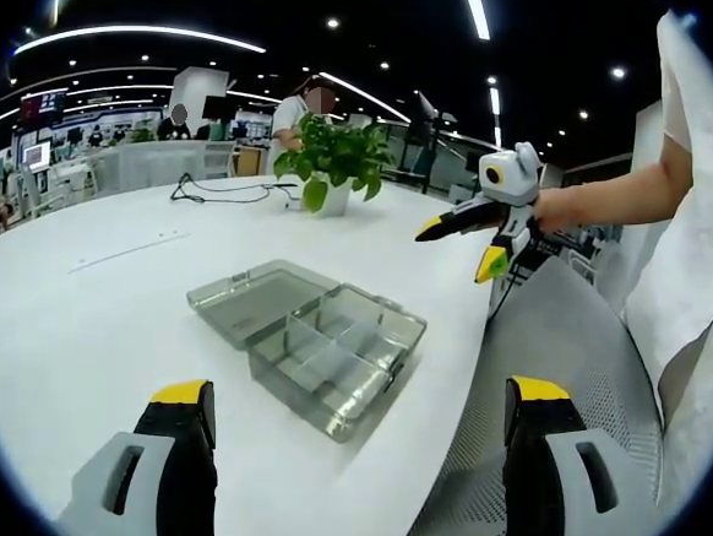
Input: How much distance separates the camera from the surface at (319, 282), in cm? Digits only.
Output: 34.1
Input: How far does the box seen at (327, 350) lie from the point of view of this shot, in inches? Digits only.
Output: 10.6
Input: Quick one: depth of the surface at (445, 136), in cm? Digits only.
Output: 473.2
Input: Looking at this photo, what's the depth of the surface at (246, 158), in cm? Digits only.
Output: 407.2
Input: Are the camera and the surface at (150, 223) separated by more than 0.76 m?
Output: no
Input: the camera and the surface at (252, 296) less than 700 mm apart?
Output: yes
